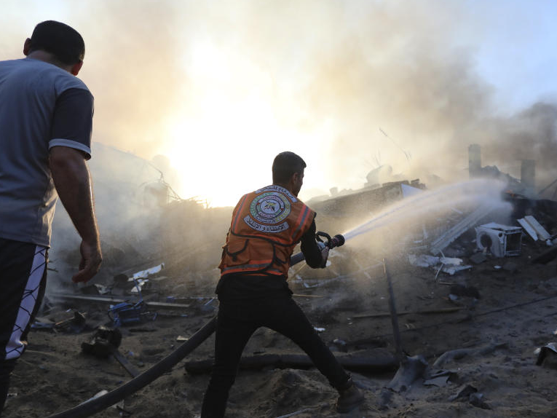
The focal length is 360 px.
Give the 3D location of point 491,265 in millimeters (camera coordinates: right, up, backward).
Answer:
(5992, -1590, -9732)

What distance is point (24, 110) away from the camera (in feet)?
5.92

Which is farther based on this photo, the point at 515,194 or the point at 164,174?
the point at 164,174

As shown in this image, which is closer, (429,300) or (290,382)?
(290,382)

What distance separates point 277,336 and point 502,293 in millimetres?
5535

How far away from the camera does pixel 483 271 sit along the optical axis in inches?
369

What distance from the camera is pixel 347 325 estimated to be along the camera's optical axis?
7076mm

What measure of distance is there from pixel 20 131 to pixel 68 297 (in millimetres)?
11124

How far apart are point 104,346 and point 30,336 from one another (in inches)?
62.9

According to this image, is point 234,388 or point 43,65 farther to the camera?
point 234,388

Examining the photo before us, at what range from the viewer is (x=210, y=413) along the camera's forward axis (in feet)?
8.19

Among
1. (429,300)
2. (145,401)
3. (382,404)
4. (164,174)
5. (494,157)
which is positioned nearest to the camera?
(382,404)

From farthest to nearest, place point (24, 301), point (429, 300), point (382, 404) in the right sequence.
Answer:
point (429, 300) > point (382, 404) > point (24, 301)

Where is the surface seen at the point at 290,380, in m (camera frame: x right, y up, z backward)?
(0.11, -1.62, -3.36)

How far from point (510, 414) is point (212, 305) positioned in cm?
755

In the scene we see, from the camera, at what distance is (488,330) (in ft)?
19.9

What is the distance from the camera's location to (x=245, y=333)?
2542 mm

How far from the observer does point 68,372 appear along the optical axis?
4131mm

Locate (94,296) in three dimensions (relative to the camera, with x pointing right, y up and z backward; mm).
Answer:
(-5632, -2703, -11196)

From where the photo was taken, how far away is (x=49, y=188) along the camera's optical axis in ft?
6.14

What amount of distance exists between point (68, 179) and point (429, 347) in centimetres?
582

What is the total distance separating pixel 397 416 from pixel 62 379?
351 cm

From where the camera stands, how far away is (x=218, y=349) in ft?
8.37
